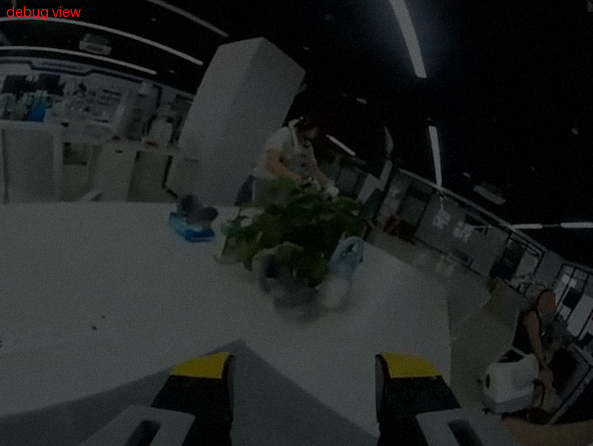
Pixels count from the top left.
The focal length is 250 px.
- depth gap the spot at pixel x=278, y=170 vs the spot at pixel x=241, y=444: 1.3 m
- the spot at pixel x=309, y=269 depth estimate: 0.6 m
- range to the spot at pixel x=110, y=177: 2.0 m
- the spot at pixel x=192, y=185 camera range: 3.1 m
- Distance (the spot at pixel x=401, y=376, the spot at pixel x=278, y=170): 1.5 m
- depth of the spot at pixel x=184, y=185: 3.3 m
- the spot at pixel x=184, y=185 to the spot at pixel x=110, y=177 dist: 1.3 m
